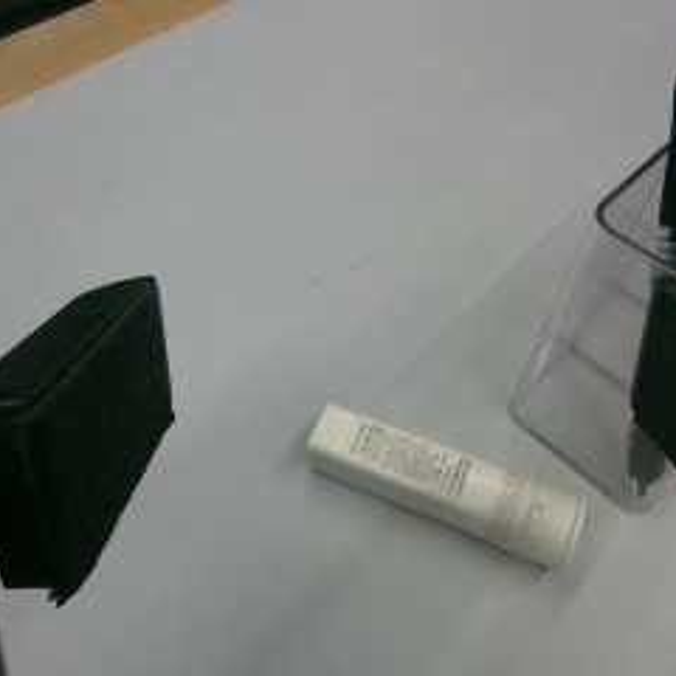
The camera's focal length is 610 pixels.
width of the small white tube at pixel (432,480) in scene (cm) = 2.2
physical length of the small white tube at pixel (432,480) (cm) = 8.7
